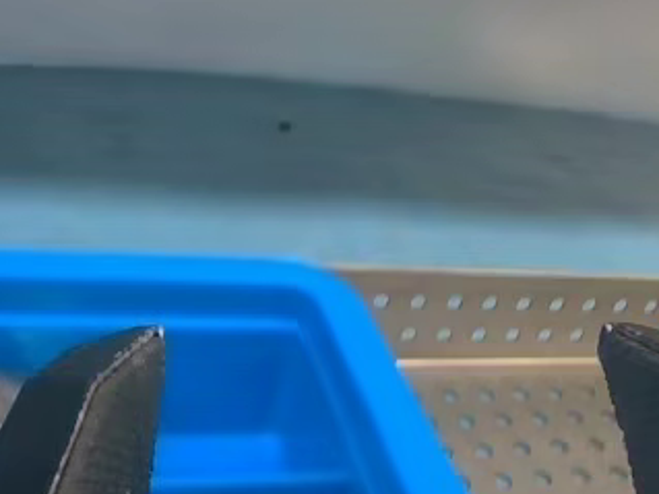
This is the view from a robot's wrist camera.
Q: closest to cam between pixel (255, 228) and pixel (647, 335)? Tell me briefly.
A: Should be pixel (647, 335).
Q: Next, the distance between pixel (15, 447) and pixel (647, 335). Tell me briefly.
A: 2.7 in or so.
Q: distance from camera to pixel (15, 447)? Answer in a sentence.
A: It's about 2.7 in away.
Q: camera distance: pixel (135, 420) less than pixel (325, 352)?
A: Yes
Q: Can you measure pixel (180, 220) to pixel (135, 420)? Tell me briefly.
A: 11.9 in or so.
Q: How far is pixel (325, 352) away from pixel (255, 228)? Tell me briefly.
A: Approximately 7.3 in.
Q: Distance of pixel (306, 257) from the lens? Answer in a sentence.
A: The depth is 14.9 in.
